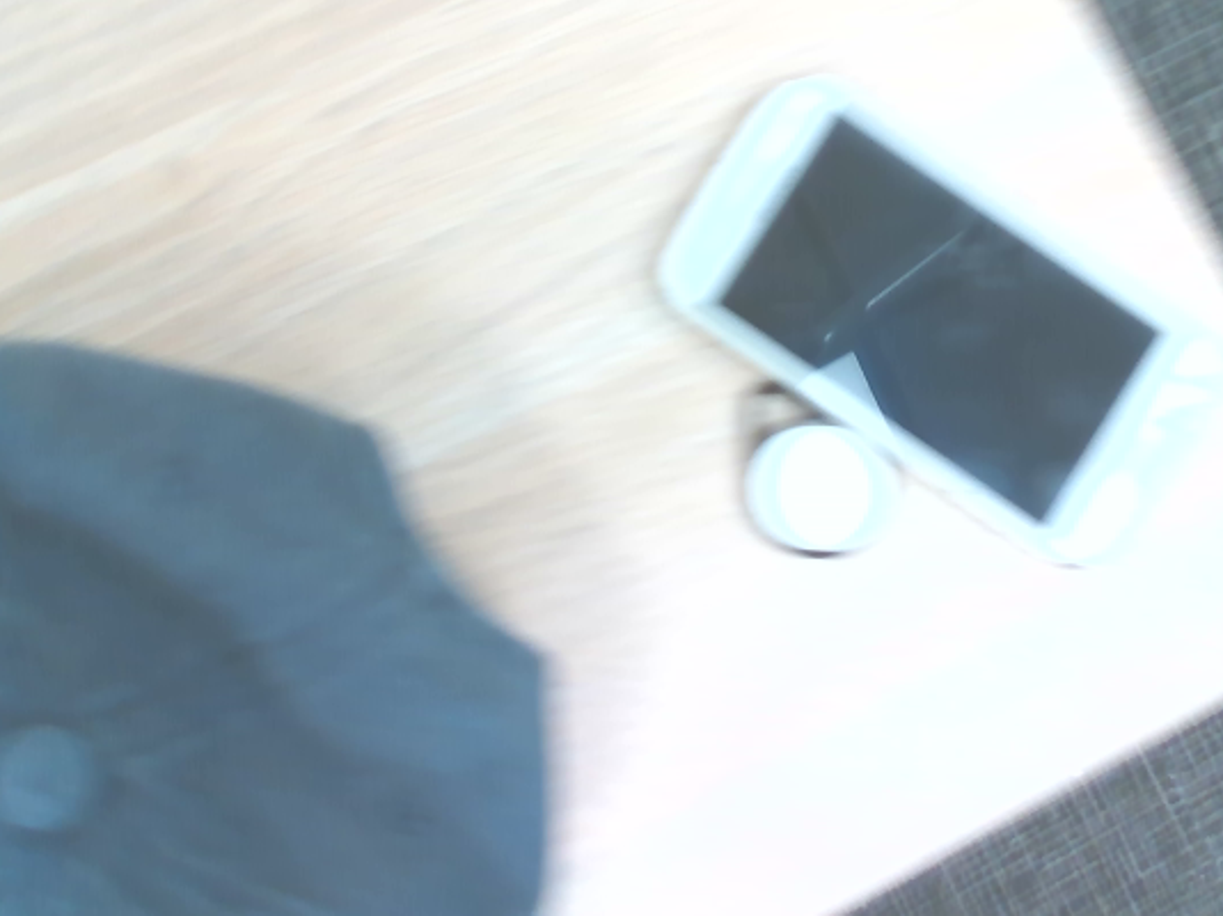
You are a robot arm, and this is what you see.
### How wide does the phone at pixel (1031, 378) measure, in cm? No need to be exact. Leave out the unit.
7

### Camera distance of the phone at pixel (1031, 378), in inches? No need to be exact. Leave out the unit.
13

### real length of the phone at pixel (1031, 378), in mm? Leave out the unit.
134

